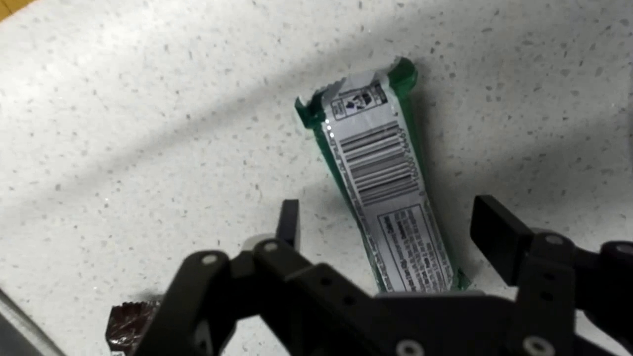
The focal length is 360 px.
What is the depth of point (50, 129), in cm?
17.5
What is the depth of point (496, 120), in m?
0.168
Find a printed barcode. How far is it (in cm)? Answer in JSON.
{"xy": [381, 164], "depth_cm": 15.0}
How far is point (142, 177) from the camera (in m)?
0.182
